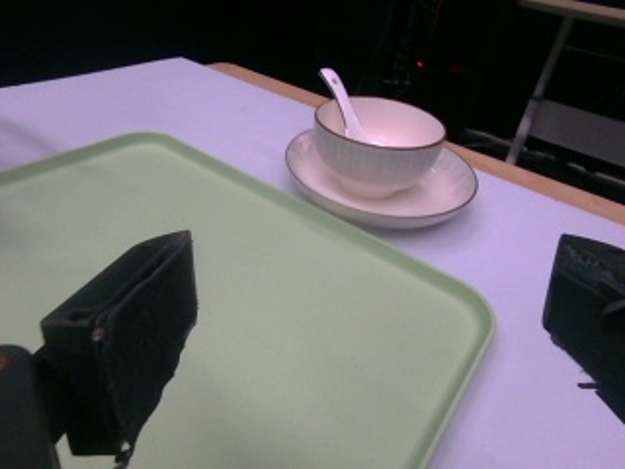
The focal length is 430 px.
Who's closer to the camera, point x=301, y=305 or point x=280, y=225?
Point x=301, y=305 is closer to the camera.

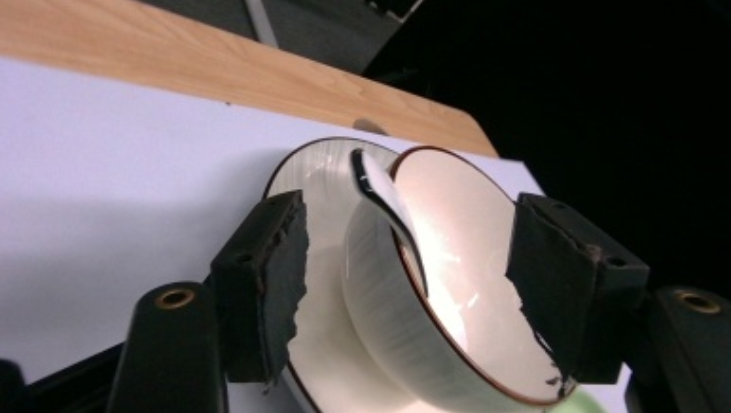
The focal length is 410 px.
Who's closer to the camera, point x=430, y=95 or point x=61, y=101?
Point x=61, y=101 is closer to the camera.

